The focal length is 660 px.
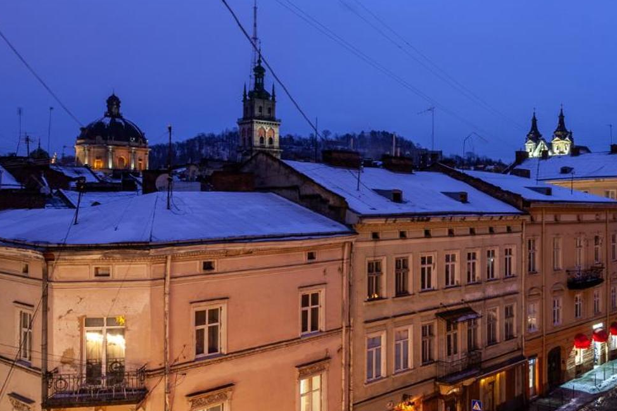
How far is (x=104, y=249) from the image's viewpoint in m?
18.4

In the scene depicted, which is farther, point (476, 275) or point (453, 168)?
point (453, 168)

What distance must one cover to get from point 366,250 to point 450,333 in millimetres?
6604

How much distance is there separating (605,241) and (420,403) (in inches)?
762

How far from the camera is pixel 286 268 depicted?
72.7 feet

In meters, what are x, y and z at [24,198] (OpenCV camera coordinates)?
(-10.32, -0.23, 26.74)

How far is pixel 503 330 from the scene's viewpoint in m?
31.5

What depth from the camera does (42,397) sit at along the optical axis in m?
18.5

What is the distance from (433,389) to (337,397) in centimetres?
571

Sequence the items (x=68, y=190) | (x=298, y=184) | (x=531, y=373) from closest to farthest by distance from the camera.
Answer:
(x=298, y=184) → (x=531, y=373) → (x=68, y=190)

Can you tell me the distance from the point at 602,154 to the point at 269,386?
39.7 meters

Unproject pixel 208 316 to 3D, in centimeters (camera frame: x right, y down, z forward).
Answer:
(-281, 327, 2001)

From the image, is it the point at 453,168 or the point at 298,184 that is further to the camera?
the point at 453,168

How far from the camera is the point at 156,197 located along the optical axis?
74.8 feet

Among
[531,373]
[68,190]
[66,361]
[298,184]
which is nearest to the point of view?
[66,361]

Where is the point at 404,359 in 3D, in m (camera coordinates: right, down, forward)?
(3.96, 6.28, 26.60)

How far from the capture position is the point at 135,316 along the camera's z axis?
18714 millimetres

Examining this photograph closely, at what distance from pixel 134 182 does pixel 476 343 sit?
20.1 meters

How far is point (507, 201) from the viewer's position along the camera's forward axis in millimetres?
33493

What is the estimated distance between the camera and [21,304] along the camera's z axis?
779 inches

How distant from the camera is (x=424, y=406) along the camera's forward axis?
27.2 meters

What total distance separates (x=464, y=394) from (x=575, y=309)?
39.3 feet

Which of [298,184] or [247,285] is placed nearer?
[247,285]
